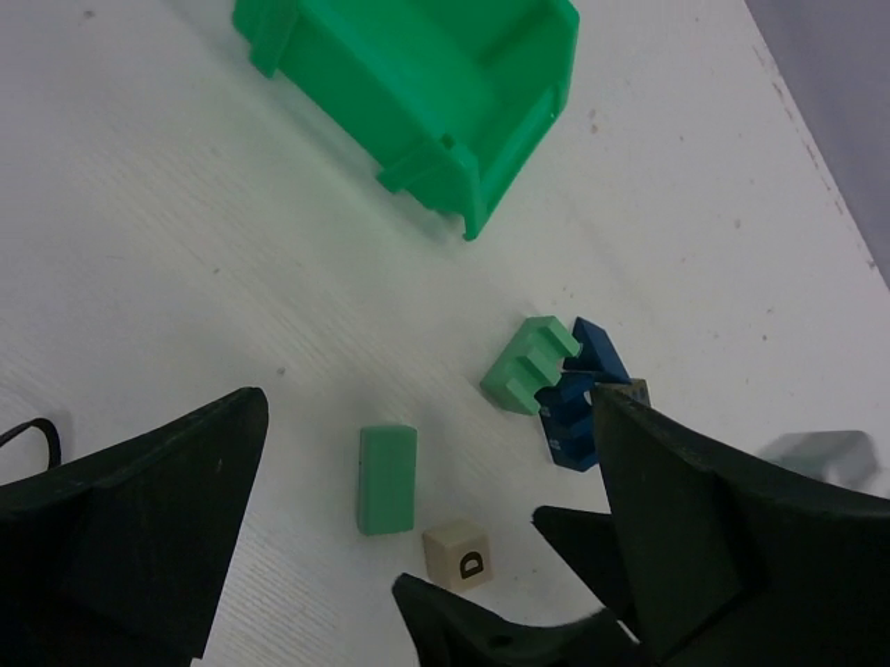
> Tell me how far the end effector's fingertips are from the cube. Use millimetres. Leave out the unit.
189
